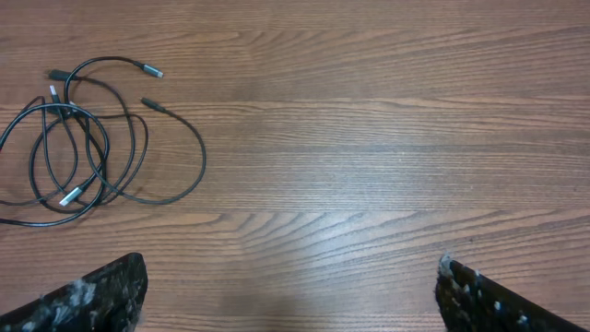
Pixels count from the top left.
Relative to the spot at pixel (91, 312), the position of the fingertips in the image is higher.
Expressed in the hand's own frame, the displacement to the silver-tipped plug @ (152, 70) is 21.2 centimeters to the left, 0.6 centimeters up and 38.6 centimeters forward.
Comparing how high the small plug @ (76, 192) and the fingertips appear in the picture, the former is higher.
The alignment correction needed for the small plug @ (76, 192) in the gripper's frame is 28.7 centimeters to the left and 12.9 centimeters down.
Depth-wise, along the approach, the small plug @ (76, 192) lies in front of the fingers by 26.2 centimeters.
